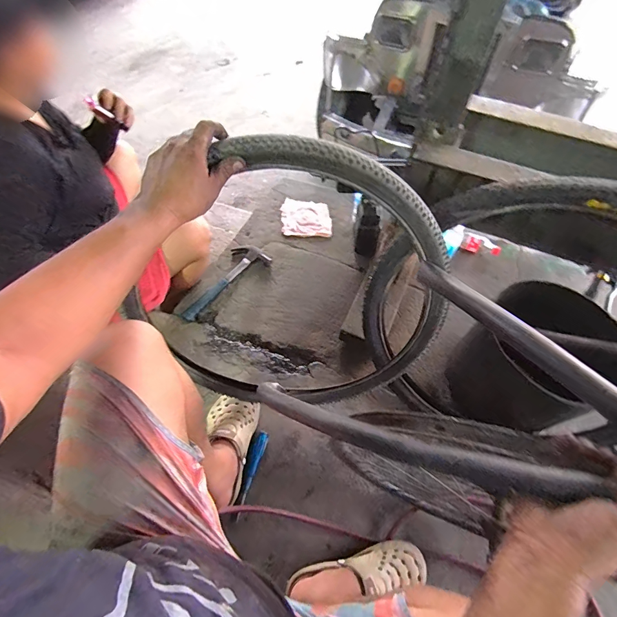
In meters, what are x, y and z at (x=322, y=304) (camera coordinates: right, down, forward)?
(0.043, -0.013, 1.157)

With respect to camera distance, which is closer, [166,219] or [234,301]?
[166,219]

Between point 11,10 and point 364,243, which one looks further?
point 364,243

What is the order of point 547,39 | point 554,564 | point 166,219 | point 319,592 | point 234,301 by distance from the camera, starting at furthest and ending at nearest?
point 547,39
point 234,301
point 319,592
point 166,219
point 554,564

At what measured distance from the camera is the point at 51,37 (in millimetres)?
837

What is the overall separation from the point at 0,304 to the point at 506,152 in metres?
0.97

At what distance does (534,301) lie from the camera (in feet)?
2.72

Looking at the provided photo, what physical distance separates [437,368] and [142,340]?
0.84 m

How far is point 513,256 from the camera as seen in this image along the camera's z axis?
1285 mm

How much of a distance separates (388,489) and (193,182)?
0.72m

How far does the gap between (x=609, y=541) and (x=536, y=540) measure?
0.174ft

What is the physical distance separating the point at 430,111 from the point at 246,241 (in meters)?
0.77

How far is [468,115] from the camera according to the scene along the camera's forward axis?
794mm

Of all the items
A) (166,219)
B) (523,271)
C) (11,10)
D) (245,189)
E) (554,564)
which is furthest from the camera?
(245,189)

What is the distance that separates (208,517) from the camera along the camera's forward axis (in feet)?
1.64

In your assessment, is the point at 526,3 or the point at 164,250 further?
the point at 526,3

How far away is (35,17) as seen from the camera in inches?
30.80

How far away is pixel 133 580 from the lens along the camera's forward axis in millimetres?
277

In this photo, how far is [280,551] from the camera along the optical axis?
0.81m

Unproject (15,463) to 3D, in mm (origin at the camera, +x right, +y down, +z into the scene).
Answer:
(-722, 383, 910)

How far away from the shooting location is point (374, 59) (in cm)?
228.5

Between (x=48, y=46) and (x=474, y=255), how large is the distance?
1.31 meters

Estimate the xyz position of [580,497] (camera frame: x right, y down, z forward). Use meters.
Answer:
(0.240, 0.167, 0.326)
